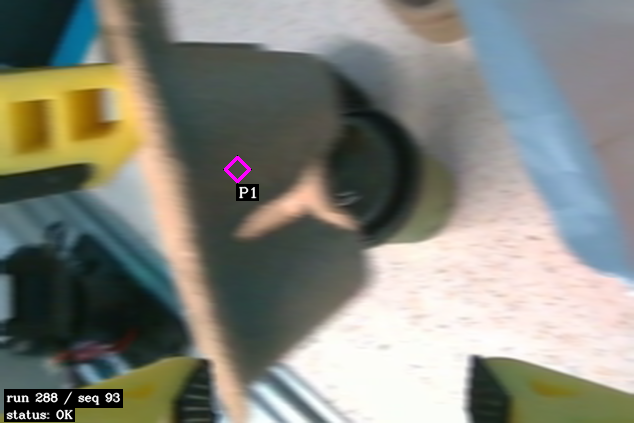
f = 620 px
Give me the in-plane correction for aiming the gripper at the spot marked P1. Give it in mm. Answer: 19 mm left, 18 mm up
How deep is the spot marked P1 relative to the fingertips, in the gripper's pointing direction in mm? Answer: 37 mm
